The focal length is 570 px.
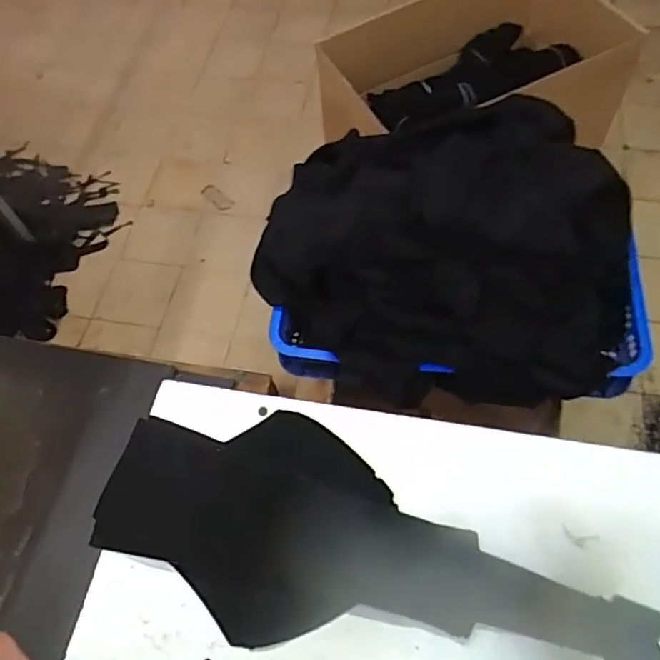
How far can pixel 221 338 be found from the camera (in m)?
1.46

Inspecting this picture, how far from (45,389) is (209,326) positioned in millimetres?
408

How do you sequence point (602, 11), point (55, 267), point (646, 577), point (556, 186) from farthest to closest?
point (55, 267) > point (602, 11) > point (556, 186) > point (646, 577)

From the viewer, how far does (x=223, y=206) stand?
5.585ft

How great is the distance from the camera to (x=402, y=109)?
4.655 ft

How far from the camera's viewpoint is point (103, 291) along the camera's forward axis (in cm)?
157.9

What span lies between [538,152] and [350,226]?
29.9 centimetres

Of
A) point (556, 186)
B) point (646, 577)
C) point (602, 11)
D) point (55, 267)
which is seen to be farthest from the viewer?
point (55, 267)

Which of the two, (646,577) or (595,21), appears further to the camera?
(595,21)

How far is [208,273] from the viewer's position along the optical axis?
1.55 m

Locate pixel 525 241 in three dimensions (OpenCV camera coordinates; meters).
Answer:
(0.278, -0.126, 0.815)

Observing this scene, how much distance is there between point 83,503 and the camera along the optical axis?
1167mm

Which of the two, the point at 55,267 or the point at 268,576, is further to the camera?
the point at 55,267

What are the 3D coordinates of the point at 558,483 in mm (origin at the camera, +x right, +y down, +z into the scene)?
(211, 142, 531)

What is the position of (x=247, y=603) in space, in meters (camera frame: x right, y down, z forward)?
(-0.072, 0.238, 0.499)

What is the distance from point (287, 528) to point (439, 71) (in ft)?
4.39

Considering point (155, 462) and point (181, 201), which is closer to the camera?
point (155, 462)

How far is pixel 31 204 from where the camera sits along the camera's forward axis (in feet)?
5.67

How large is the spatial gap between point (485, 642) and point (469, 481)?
13.3 centimetres

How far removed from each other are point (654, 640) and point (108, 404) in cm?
108.3

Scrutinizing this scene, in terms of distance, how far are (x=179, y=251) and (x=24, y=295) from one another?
45.4cm

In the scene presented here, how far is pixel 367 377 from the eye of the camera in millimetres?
949

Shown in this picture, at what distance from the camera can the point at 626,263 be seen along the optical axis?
0.89 meters
